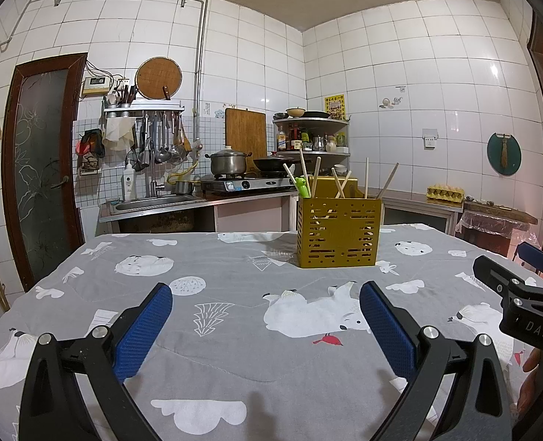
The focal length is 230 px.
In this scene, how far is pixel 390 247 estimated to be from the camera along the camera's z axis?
0.49 meters

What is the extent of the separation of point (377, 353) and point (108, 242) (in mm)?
608

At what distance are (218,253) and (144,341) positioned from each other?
0.41 m

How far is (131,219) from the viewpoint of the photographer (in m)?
1.01

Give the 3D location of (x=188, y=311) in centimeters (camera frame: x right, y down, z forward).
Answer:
(-10.9, 12.0, 27.1)

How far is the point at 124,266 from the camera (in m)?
0.37

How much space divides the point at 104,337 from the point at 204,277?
0.32 meters

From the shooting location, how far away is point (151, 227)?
106.7cm

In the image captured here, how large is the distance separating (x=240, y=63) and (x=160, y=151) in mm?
1152

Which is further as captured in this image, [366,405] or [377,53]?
[377,53]

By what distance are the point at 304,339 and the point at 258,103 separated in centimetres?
214.6

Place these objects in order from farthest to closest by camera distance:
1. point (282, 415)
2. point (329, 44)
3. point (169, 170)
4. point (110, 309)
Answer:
point (329, 44), point (169, 170), point (110, 309), point (282, 415)

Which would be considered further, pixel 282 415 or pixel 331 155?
pixel 331 155

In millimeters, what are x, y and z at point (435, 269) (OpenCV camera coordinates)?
(334, 99, 369)

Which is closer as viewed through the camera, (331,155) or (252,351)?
(252,351)

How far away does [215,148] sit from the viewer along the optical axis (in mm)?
1768

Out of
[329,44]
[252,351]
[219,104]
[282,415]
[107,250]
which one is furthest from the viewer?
[329,44]

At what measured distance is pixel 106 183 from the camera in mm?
1247

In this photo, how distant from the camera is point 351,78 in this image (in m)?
1.91

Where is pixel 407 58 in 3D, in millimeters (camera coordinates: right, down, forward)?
(1262, -1478, 1411)

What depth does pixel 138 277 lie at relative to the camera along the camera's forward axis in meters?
0.34

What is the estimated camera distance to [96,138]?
105.1 cm

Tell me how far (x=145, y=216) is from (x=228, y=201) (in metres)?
0.46
